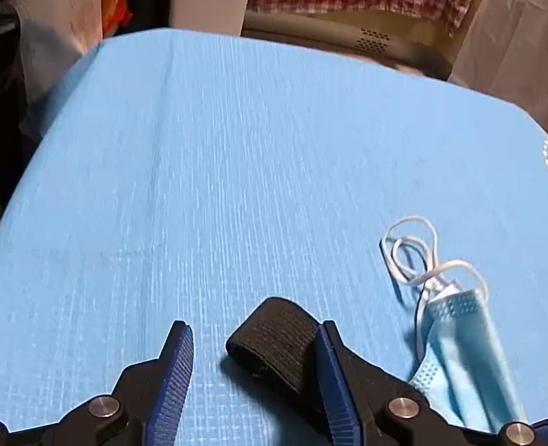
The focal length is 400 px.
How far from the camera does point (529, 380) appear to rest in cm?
16.1

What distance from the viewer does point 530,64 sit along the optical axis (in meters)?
0.70

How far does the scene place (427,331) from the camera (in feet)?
0.52

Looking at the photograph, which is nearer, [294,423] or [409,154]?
[294,423]

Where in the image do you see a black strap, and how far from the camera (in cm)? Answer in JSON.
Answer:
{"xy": [275, 348], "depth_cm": 12.5}

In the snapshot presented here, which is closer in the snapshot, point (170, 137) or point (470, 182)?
point (170, 137)

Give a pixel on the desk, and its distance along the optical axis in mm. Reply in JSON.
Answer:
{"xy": [255, 172], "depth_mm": 210}

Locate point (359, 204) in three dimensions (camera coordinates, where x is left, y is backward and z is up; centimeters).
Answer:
(-4.6, -21.2, 1.0)

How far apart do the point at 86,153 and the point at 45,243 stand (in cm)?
6.0

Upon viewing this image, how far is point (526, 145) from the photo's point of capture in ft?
1.08

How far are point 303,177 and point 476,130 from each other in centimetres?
19.9

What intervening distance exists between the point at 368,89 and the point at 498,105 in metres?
0.18

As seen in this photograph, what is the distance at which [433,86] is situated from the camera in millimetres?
347

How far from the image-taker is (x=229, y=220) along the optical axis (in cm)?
18.3

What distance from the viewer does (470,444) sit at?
0.07 meters

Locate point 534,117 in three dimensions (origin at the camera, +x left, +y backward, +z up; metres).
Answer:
(-0.550, -0.694, 0.223)

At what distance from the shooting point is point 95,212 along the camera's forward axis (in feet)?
0.55

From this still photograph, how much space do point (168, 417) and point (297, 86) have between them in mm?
248

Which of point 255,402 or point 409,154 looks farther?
point 409,154
